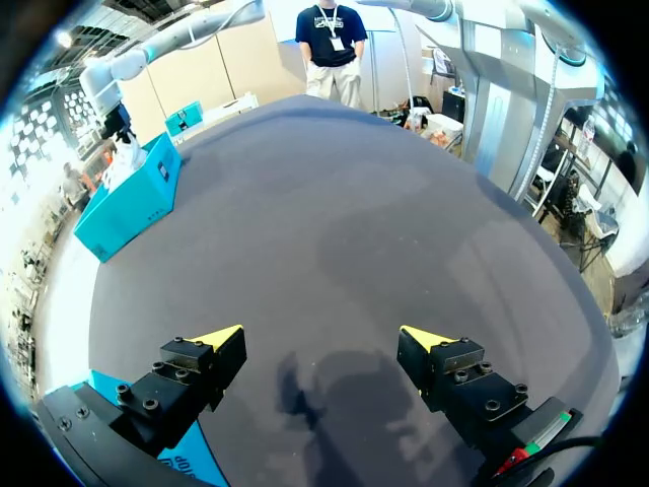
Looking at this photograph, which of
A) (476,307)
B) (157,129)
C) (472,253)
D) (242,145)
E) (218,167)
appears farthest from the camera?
(157,129)

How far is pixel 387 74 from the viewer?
1.839 meters

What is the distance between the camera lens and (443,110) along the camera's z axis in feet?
5.885

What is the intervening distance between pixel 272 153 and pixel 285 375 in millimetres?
481

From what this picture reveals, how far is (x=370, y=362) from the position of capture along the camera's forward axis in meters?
0.196

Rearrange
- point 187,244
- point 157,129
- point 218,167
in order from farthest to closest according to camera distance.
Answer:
1. point 157,129
2. point 218,167
3. point 187,244

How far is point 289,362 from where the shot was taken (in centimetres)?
20.6

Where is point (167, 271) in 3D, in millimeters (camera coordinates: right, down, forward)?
(-274, 41, 306)

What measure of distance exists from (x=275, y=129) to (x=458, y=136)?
1989 millimetres

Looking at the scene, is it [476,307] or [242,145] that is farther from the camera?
[242,145]

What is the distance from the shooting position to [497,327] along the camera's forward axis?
18.5 centimetres

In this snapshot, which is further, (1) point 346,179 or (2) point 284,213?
(1) point 346,179

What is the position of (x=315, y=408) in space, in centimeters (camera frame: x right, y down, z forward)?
(-0.7, 16.1, 17.3)

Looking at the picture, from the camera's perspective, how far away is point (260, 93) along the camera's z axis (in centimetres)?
171.5

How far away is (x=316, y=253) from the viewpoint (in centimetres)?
28.9

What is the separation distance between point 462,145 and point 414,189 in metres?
0.621

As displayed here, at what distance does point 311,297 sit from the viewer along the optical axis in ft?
0.822

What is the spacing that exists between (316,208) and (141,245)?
41.6cm

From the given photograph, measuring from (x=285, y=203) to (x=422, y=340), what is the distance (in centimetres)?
32.1

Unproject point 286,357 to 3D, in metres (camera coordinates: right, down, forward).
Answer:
(-0.040, 0.119, 0.210)

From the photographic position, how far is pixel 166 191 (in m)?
0.413

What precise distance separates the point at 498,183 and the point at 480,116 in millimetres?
244

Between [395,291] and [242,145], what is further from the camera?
[242,145]
